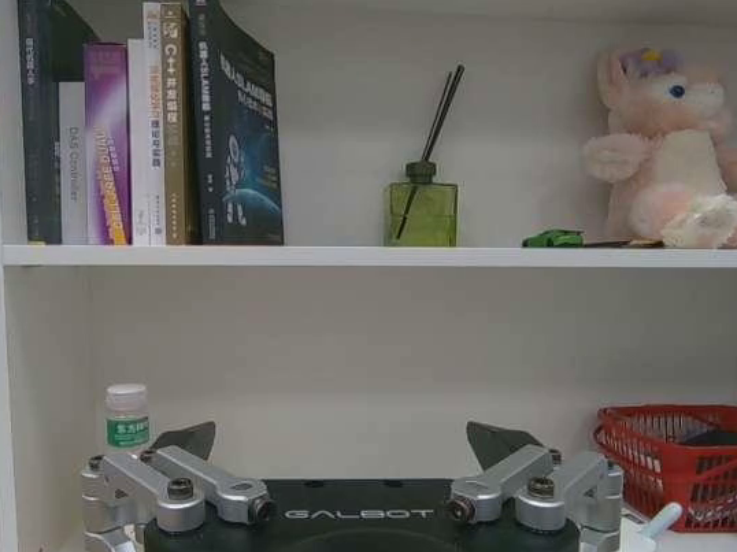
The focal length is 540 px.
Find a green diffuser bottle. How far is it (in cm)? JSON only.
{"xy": [419, 206], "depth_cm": 72.0}
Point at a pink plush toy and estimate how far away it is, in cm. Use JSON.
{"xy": [666, 163], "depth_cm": 66.5}
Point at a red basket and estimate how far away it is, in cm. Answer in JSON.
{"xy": [700, 478], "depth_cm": 62.9}
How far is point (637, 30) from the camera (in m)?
0.754
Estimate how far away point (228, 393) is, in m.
0.758
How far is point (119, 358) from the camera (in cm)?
74.1
